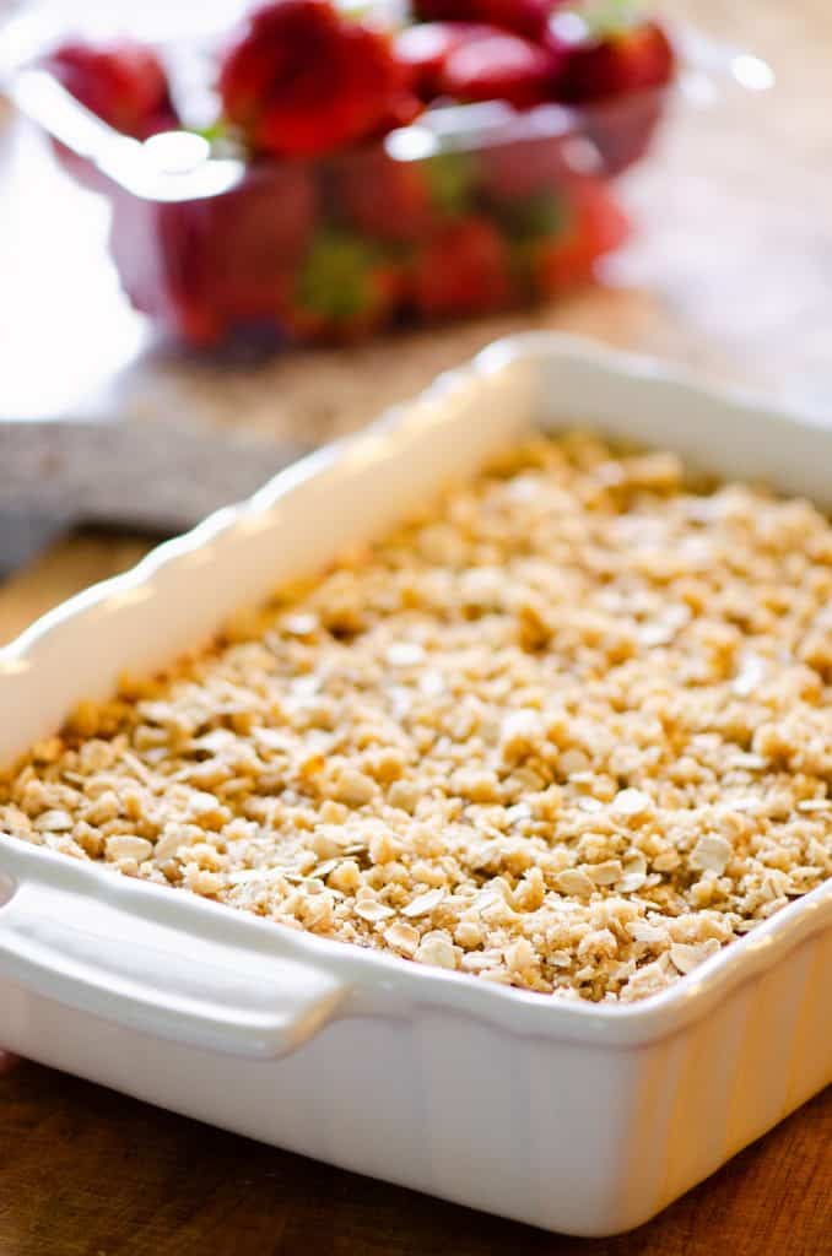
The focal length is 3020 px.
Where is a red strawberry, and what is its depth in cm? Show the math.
Position in the image: (260, 238)
Opposite edges: (234, 320), (285, 162)
Size in the image = sqrt((285 - 234)^2 + (320 - 162)^2) = 166 px
Actual size ≈ 4.3 cm
Depth = focal length * actual size / size in the image = 3020 * 4.3 / 166 = 78.2 cm
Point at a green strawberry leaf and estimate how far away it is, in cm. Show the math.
Position in the image: (336, 276)
Opposite edges: (324, 317), (350, 236)
Size in the image = sqrt((350 - 324)^2 + (317 - 236)^2) = 85 px
Actual size ≈ 2.2 cm
Depth = focal length * actual size / size in the image = 3020 * 2.2 / 85 = 78.2 cm
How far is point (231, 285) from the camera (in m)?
0.779
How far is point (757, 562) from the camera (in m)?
0.686
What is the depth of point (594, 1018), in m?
0.527
